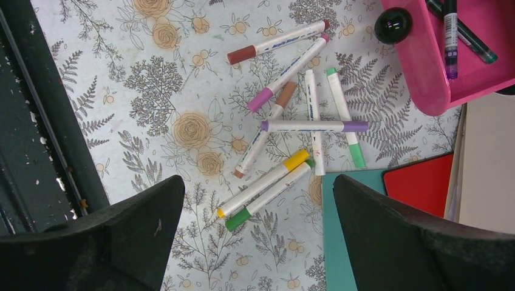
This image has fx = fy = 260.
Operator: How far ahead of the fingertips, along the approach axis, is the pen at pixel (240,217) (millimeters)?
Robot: approx. 46 mm
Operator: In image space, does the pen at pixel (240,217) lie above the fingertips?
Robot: no
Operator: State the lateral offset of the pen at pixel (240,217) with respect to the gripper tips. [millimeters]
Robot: 21 mm to the left
